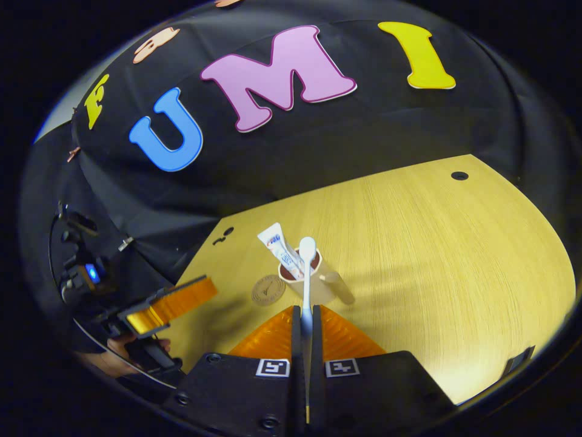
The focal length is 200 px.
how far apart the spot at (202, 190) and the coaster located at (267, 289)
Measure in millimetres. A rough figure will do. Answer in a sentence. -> Measured in 3D, the distance from the spot at (202, 190) to the coaster located at (267, 289) is 530 mm.
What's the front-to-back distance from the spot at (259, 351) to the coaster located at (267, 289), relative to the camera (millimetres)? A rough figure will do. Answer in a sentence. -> Measured from the camera, the coaster located at (267, 289) sits behind the spot at (259, 351) by 333 mm.
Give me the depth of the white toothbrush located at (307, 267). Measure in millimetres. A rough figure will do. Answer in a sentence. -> The photo places the white toothbrush located at (307, 267) at a depth of 154 mm.
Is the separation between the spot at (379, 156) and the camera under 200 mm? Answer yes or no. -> no
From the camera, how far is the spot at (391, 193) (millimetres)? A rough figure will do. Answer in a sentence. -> From the viewpoint of this photo, the spot at (391, 193) is 465 mm away.
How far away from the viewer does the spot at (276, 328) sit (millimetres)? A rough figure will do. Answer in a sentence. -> Judging by eye, the spot at (276, 328) is 101 mm from the camera.
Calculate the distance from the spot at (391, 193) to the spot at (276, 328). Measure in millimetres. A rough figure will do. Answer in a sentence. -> Going straight from the spot at (391, 193) to the spot at (276, 328) covers 479 mm.
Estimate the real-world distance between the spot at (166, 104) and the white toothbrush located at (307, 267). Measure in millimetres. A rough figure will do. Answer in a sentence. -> The actual distance between the spot at (166, 104) and the white toothbrush located at (307, 267) is close to 659 mm.
